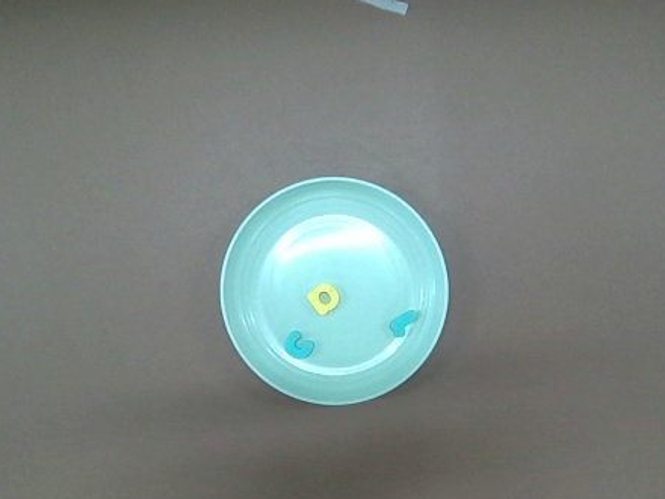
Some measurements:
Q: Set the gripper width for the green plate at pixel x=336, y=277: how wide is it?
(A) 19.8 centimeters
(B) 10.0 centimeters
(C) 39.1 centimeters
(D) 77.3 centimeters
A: A
